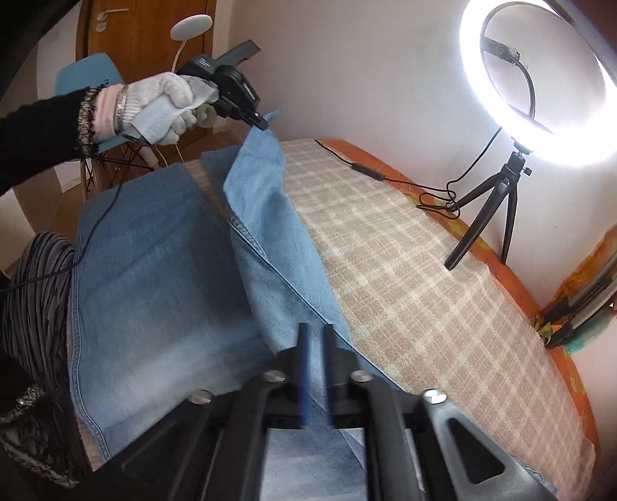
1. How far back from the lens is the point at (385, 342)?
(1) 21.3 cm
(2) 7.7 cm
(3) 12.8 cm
(1)
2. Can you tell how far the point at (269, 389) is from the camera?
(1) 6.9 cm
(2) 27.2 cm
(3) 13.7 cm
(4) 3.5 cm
(1)
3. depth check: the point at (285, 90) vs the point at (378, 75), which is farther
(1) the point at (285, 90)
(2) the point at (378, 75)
(1)
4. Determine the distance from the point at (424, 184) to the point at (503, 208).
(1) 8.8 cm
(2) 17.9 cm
(2)
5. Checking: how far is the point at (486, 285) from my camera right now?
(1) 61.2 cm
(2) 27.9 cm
(2)
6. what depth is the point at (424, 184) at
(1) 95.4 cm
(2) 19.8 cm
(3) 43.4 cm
(3)
